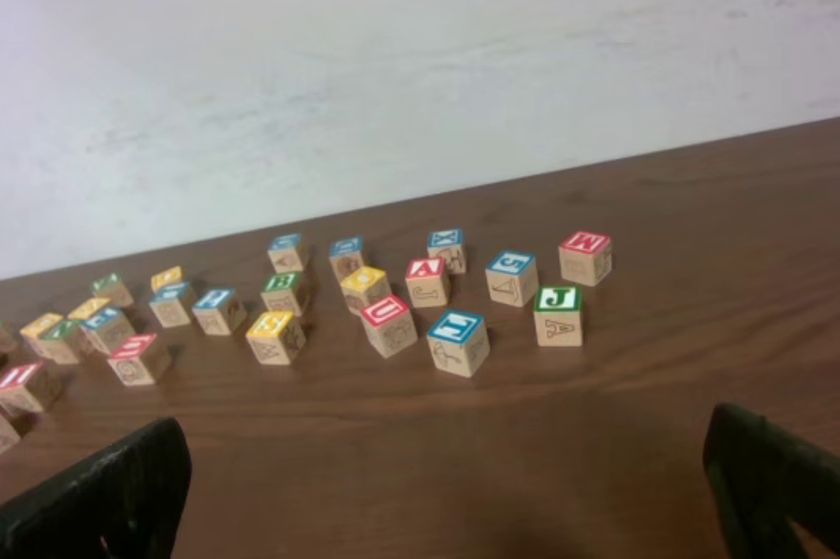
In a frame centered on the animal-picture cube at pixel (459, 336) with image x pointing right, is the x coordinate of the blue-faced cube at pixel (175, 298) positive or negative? negative
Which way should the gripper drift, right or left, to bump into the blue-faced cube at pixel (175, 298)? left
